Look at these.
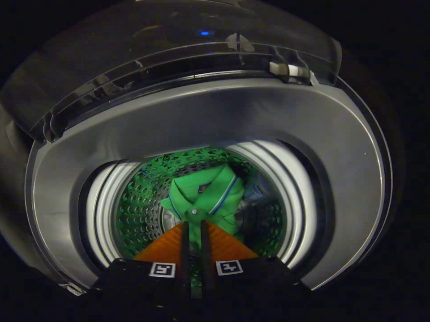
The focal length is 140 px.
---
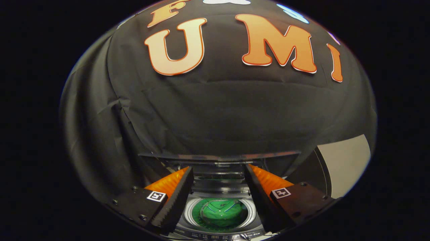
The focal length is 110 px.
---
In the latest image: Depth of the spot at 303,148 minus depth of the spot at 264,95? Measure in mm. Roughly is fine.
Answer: 171 millimeters
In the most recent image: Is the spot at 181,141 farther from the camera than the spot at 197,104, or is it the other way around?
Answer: The spot at 181,141
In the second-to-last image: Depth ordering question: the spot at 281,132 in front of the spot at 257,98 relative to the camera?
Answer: Nope
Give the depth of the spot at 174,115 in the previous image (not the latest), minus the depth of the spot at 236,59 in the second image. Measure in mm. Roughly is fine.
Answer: -228 millimeters
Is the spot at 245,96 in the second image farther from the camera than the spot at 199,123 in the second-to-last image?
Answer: Yep
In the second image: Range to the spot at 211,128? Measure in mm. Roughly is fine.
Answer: 540 millimeters
